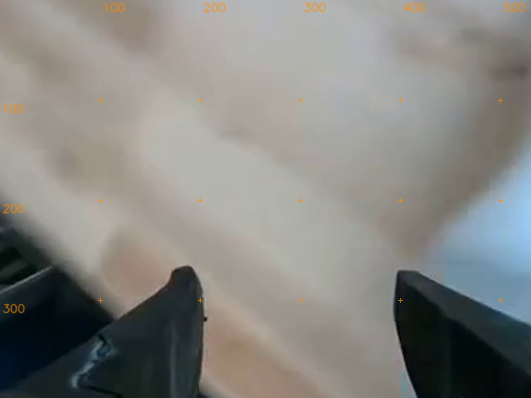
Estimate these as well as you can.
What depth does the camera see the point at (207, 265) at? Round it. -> 28 centimetres.
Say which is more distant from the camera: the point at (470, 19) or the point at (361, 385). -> The point at (361, 385).
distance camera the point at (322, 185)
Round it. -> 24 centimetres.
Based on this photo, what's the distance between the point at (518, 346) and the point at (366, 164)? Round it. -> 16 centimetres.
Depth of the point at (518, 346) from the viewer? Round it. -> 7 centimetres.
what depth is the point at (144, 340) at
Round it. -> 7 centimetres.
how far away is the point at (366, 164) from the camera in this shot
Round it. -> 23 centimetres.
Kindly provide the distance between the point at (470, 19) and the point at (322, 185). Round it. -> 9 centimetres.
